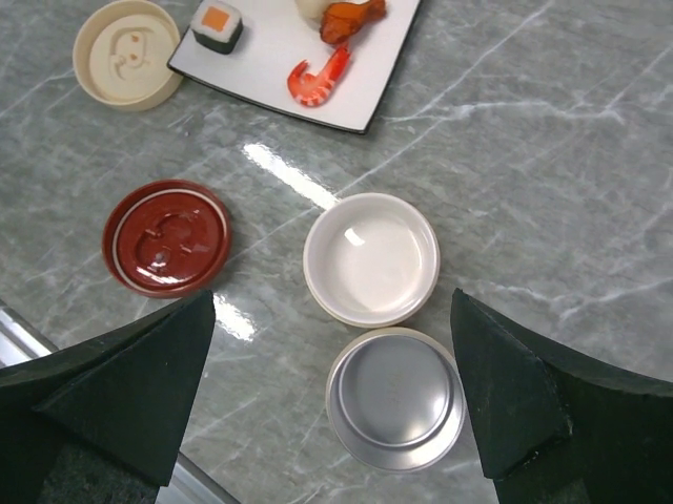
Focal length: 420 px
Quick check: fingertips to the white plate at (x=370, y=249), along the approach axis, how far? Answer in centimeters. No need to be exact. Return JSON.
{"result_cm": 17}

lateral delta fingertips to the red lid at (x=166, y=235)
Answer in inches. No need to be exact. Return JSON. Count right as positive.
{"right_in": -7}

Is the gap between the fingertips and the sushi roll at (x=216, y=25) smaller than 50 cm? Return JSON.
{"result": true}

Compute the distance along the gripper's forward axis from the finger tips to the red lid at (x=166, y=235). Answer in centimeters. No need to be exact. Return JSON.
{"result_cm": 18}

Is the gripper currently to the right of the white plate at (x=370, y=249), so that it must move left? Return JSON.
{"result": false}

